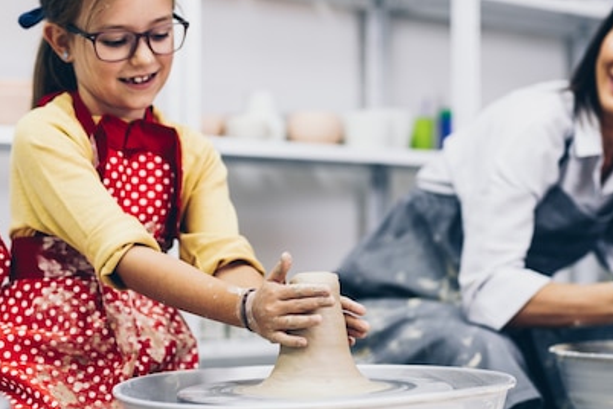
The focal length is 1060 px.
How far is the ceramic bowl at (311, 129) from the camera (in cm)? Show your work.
Edges: (286, 125), (344, 128)
Physical span ≈ 13.7 cm
Span in pixels = √((344 − 286)² + (128 − 125)²) = 58 px
Depth = focal length × physical span / span in pixels = 1060 × 13.7 / 58 = 250.4 cm
